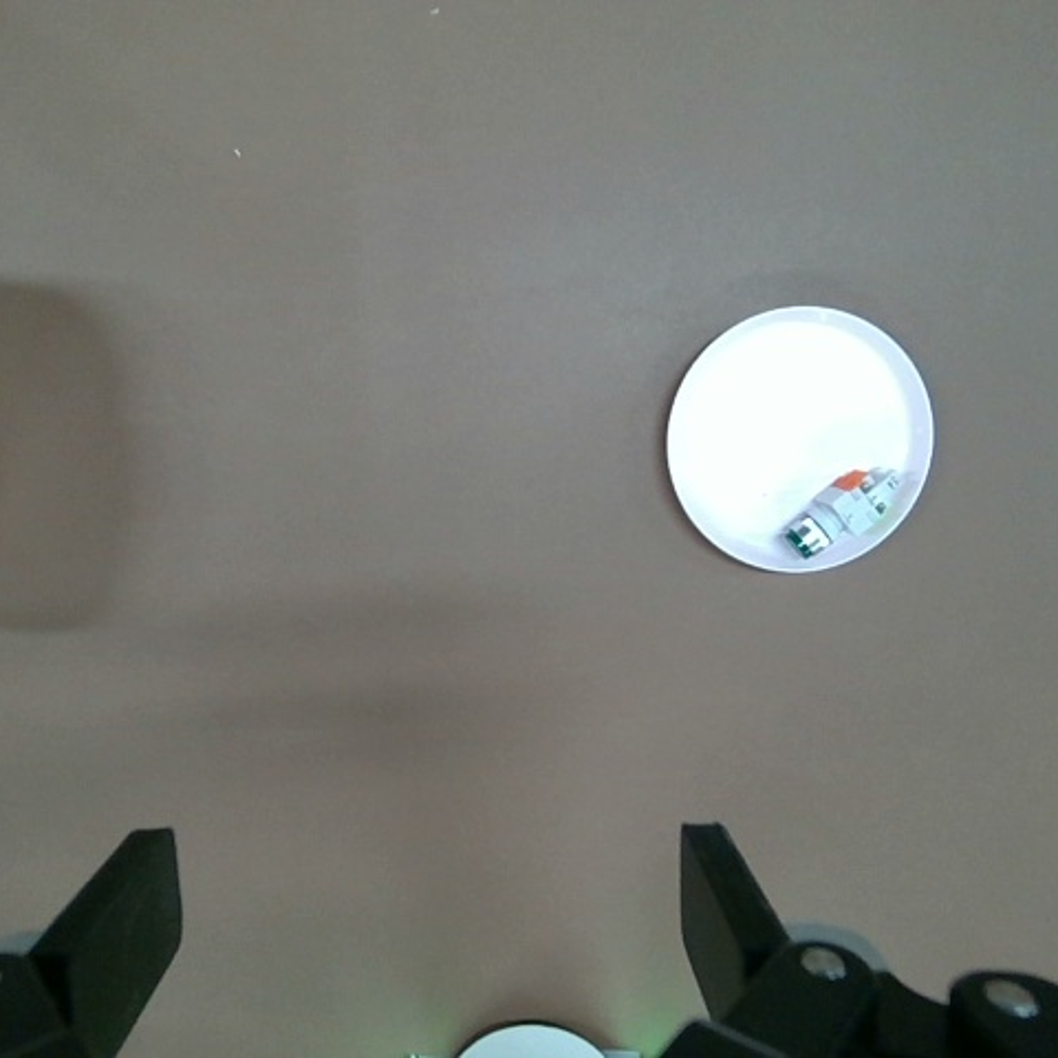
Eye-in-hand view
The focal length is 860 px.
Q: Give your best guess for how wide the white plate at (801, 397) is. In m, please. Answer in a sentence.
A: The white plate at (801, 397) has a width of 0.18 metres.
